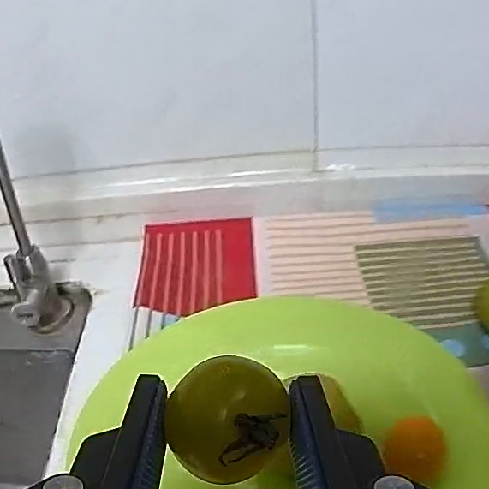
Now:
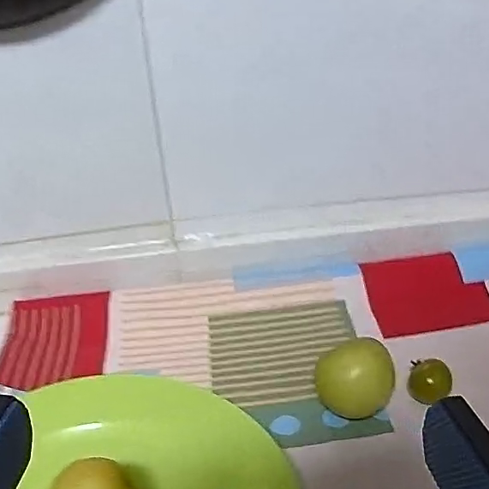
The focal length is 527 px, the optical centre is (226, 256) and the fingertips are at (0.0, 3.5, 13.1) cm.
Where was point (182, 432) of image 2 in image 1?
[371, 353]
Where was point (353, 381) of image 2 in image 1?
out of view
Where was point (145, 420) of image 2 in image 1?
[334, 342]
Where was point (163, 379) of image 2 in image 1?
[333, 303]
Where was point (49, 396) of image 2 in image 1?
[217, 318]
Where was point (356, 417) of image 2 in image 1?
out of view
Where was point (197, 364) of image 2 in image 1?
[353, 290]
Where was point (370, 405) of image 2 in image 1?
out of view
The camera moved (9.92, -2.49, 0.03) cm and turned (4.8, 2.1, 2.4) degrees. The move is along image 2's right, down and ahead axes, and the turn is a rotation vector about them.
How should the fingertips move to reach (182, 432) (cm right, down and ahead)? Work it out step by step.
Same point in image 1: (371, 353)
Lens distortion: small
Corrected for the turn = (371, 353) rotated by (-4.8, -2.1, -2.4) degrees = (358, 392)
Parallax in x = 358 - 182 = 176 px
Pixels from centre = 358 - 226 = 132 px
Depth = (focal length · move right - pixels from centre · move ahead) / parallax = (527 · 9.92 - 132 · 0.03) / 176 = (5227.84 - 3.96) / 176 = 5223.88 / 176 = 29.7 cm
Right of the camera ≈ -2.6 cm
Down from the camera ≈ 10.3 cm
Offset = (right, down, depth) - fingertips = (-2.6, 10.3, 29.7) - (0.0, 3.5, 13.1) = (-2.6, 6.8, 16.6) cm
Between the fingers? no
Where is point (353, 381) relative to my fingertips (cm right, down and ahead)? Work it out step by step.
Same point in image 1: out of view, so can't triangulate
Estimated depth ≈ 29.3 cm
Right of the camera ≈ 7.3 cm
Down from the camera ≈ 7.2 cm
Offset = (right, down, depth) - fingertips = (7.3, 7.2, 29.3) - (0.0, 3.5, 13.1) = (7.3, 3.7, 16.2) cm
Between the fingers? no
